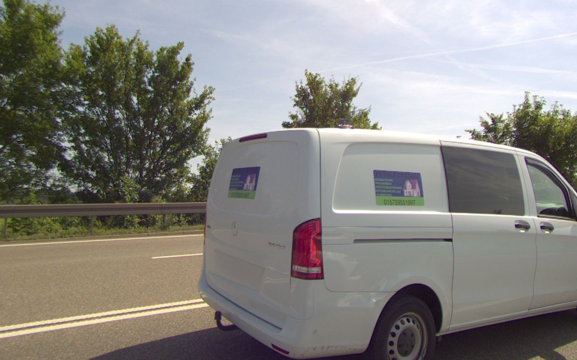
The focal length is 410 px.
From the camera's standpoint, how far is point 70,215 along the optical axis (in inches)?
73.6

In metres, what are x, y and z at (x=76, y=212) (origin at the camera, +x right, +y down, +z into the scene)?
(-1.01, 0.15, 1.87)

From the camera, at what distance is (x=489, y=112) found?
2861 cm

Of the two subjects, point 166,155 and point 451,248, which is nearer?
point 166,155

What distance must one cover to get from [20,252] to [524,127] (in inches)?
1184

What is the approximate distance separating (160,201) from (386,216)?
165cm

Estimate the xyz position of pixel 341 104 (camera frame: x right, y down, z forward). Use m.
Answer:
(2.45, -3.41, 19.28)

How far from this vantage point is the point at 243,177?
2.40 metres

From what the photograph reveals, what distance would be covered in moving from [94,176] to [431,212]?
2.47 metres

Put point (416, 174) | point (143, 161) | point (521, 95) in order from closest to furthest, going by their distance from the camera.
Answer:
1. point (143, 161)
2. point (416, 174)
3. point (521, 95)

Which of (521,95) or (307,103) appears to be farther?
(521,95)

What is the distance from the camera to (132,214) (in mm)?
2034

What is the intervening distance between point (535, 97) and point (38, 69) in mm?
29226

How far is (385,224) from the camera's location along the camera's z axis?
2.93 m

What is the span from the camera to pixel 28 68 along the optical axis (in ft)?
41.2

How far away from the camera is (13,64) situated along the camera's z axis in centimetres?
1190

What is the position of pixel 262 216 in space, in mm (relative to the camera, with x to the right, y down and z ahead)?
(-157, 211, 2413)

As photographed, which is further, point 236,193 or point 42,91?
point 42,91

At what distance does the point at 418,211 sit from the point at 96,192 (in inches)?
90.7

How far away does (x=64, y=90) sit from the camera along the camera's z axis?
1361 centimetres

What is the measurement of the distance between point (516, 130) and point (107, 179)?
101ft

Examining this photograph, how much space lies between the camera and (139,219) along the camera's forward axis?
202 centimetres

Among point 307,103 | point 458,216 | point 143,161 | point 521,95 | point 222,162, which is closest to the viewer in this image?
point 143,161
